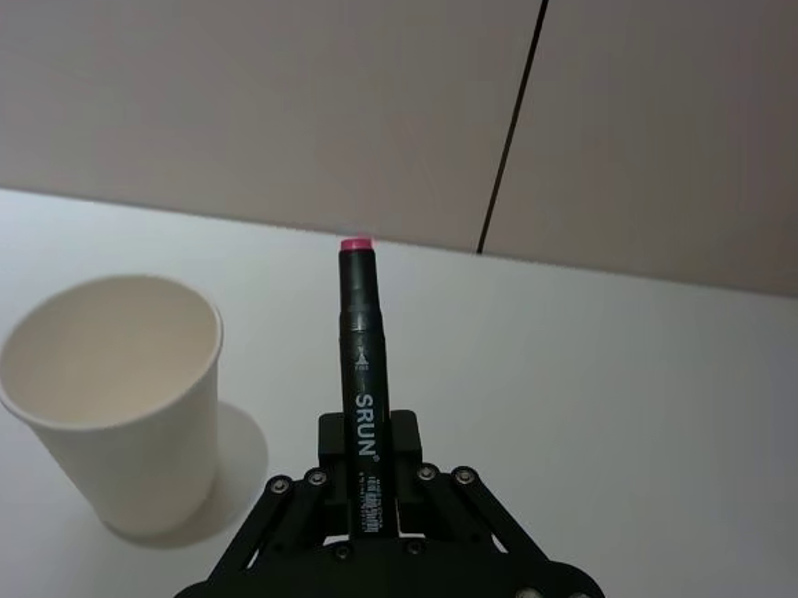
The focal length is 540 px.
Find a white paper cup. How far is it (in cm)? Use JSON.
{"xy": [112, 399], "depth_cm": 27.7}
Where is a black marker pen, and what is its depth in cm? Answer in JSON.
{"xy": [361, 337], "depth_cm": 16.4}
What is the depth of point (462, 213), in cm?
45.9
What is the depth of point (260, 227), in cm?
44.7
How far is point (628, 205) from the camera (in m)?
0.43
